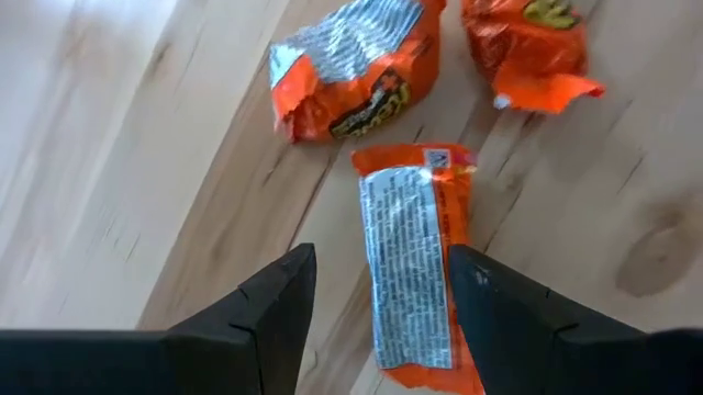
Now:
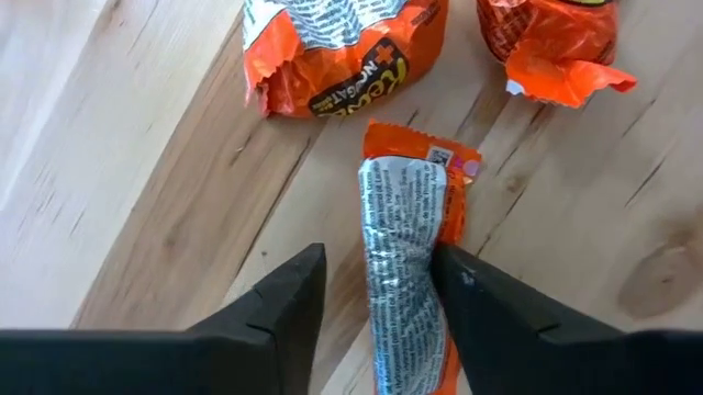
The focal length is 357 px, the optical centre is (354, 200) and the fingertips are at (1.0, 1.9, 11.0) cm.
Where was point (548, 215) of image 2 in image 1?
[546, 208]
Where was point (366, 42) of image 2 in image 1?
[373, 73]
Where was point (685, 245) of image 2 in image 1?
[676, 225]
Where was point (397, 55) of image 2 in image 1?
[400, 82]
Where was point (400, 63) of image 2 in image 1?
[403, 88]
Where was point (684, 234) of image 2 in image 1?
[673, 216]
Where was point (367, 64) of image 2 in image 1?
[375, 91]
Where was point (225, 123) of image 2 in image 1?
[258, 149]
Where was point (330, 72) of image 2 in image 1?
[344, 101]
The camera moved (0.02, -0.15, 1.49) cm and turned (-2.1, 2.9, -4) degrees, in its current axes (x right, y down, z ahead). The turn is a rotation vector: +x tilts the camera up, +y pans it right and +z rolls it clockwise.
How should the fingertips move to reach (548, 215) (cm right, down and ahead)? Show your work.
Match in image 1: (546, 208)
Lens distortion: small
Corrected for the turn = (546, 208) rotated by (2.1, -2.9, 4) degrees = (523, 207)
Shift in x = 523 - 548 = -25 px
Pixels from centre = 523 - 354 = 169 px
Depth = (focal length × move right - pixels from centre × move ahead) / shift = (357 × 0.02 - 169 × 1.49) / (-25) = (7.14 - 251.81) / (-25) = -244.67 / (-25) = 9.8 cm
Right of the camera = (x - centre x) × depth / focal length = (548 - 354) × 9.8 / 357 = 5.3 cm
Down from the camera = (y - centre y) × depth / focal length = (215 - 200) × 9.8 / 357 = 0.4 cm
From the fingertips = (right, down, depth) - fingertips = (5.3, 0.4, 9.8) - (1.0, 1.9, 11.0) = (4.3, -1.5, -1.2) cm
Would closing now pinch that exact spot? maybe
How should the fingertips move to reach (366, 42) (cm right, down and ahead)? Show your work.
Match in image 1: (373, 73)
Lens distortion: small, but the parallax is too slight for a reliable depth
Depth ≈ 9.0 cm
Right of the camera = (x - centre x) × depth / focal length = (366 - 354) × 9.0 / 357 = 0.3 cm
Down from the camera = (y - centre y) × depth / focal length = (42 - 200) × 9.0 / 357 = -4.0 cm
From the fingertips = (right, down, depth) - fingertips = (0.3, -4.0, 9.0) - (1.0, 1.9, 11.0) = (-0.7, -5.9, -2.0) cm
Would closing now pinch that exact spot? no
